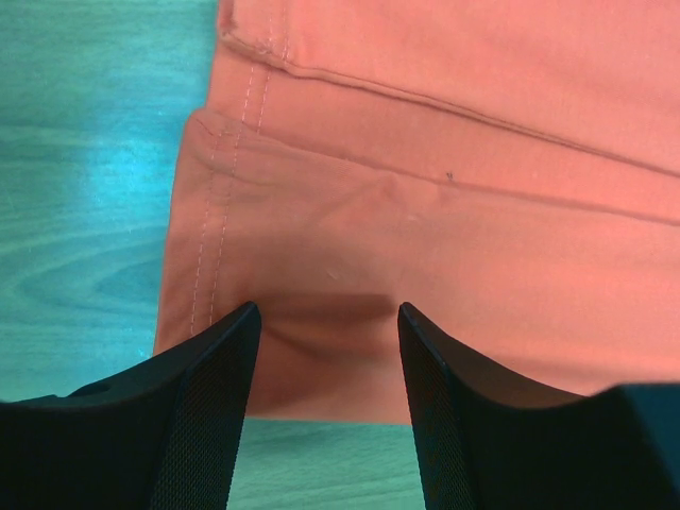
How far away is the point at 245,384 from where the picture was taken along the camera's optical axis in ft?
0.422

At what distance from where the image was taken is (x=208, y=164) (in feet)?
0.452

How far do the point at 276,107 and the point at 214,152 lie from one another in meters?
0.026

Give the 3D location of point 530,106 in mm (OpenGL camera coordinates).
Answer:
(71, 58, -155)

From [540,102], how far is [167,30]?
0.133m

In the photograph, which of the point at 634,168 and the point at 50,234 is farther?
the point at 634,168

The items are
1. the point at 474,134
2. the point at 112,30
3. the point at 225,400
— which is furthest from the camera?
the point at 474,134

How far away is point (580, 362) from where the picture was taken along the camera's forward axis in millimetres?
180

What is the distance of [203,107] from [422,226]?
8.7 cm

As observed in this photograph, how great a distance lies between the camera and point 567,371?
0.179 m

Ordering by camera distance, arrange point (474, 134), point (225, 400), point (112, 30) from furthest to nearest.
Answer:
point (474, 134)
point (112, 30)
point (225, 400)

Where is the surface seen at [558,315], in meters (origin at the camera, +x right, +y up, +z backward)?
(0.090, -0.023, -0.173)

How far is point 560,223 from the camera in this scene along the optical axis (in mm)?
166

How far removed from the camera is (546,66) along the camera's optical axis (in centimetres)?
15.3

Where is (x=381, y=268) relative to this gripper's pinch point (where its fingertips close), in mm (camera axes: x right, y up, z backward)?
(21, 16, -7)

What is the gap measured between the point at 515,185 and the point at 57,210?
16.3 centimetres

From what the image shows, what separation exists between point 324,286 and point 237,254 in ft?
0.108

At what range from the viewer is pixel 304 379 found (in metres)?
0.160

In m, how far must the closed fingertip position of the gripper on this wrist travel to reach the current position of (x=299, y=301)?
0.011

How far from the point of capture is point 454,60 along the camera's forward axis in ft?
0.480

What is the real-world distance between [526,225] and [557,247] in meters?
0.017

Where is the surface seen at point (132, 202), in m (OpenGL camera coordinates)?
(-0.071, 0.019, -0.139)

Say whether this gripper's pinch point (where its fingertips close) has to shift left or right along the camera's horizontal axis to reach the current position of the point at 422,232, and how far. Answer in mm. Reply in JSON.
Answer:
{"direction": "right", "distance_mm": 36}

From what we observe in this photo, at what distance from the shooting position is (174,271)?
0.468 ft

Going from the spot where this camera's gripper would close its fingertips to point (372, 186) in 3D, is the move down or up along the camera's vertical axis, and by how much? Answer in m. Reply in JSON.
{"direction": "up", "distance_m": 0.045}

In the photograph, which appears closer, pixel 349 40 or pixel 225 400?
pixel 225 400
